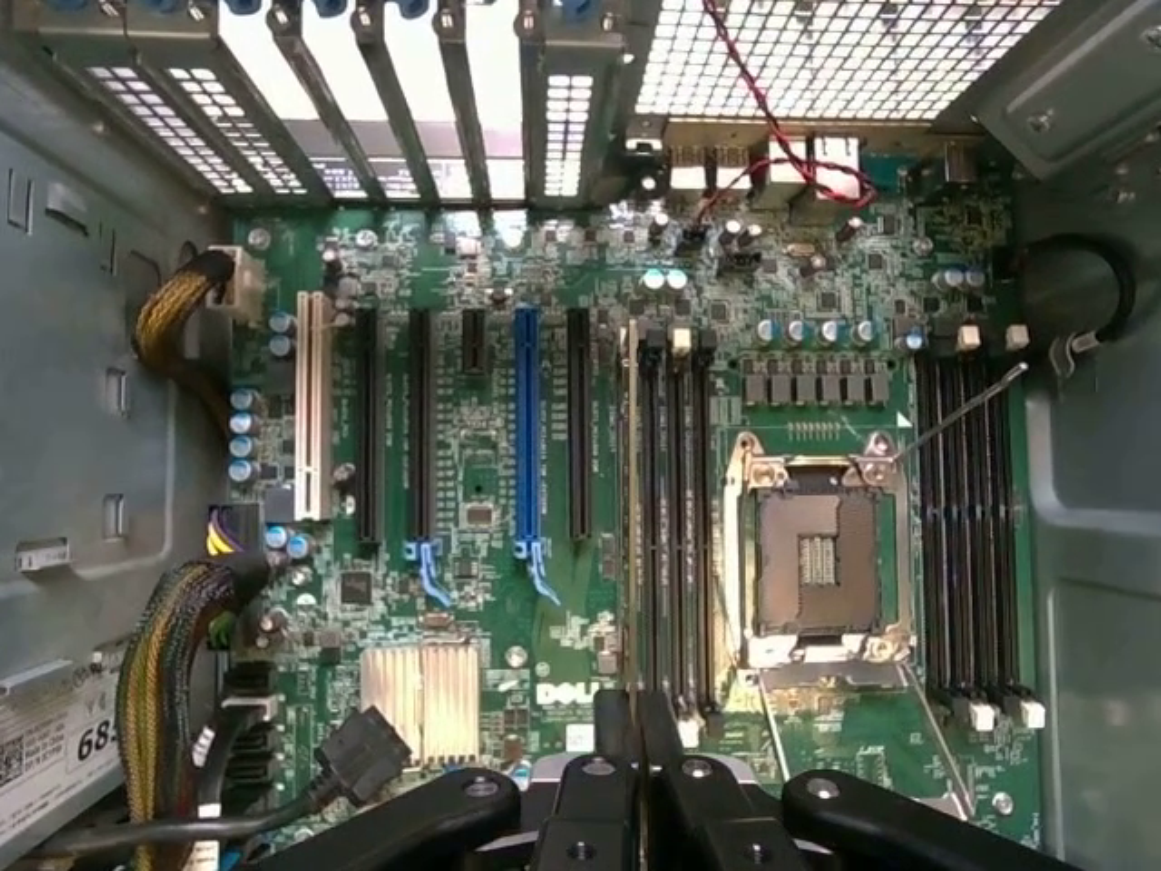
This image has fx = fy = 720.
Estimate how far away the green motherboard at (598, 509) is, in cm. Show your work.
Actual size ≈ 31.0 cm
Edge pixels: (262, 517), (1026, 500)
Apparent size = √((1026 − 262)² + (517 − 500)²) = 764 px
Depth = focal length × actual size / apparent size = 720 × 31.0 / 764 = 29.2 cm
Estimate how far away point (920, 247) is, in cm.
30.0
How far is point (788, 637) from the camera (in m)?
0.286
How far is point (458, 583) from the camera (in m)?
0.282
